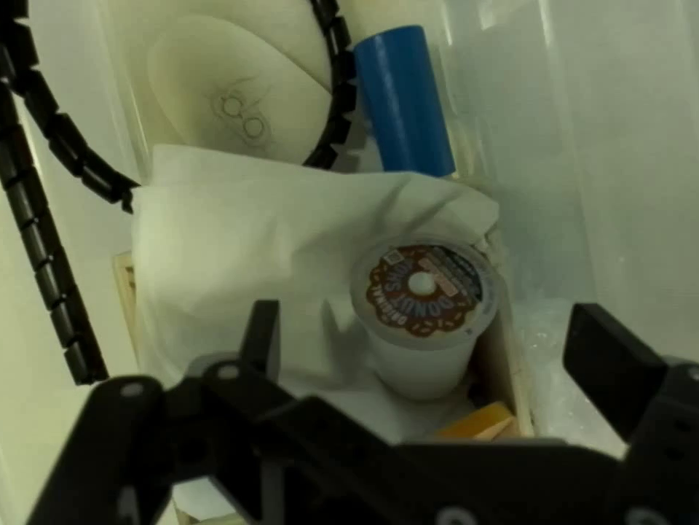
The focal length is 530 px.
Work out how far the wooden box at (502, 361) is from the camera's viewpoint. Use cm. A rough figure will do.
about 19 cm
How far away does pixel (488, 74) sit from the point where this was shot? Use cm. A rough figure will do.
about 24 cm
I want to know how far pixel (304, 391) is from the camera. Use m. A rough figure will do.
about 0.18 m
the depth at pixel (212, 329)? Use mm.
about 173 mm
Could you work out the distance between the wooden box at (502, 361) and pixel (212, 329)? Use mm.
about 102 mm
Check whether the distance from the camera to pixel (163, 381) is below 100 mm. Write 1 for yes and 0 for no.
0
